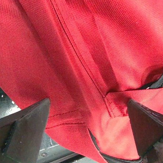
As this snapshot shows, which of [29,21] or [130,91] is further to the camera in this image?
[130,91]

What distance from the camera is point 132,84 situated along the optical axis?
143mm

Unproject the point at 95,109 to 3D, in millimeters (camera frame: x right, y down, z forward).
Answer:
(16, 31, 150)

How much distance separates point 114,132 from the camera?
0.184 metres

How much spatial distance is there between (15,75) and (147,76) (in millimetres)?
134

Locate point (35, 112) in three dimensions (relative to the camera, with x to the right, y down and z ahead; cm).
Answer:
(-3.7, 2.5, 11.2)

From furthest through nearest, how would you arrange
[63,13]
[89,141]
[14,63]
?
[89,141] > [14,63] > [63,13]

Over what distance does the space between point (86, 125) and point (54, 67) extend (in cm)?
7.7

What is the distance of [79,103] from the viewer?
0.491 ft

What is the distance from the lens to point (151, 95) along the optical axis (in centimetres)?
14.9

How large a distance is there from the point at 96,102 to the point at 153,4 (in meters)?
0.102

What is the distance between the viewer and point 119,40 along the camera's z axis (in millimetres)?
125

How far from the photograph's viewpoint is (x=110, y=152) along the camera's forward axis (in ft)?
0.672

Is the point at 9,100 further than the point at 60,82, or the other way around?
the point at 9,100

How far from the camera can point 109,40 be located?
0.123 meters

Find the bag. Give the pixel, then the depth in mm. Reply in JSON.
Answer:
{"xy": [82, 50], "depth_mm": 125}

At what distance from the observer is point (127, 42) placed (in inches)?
5.00

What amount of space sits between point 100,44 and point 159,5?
5.8 centimetres
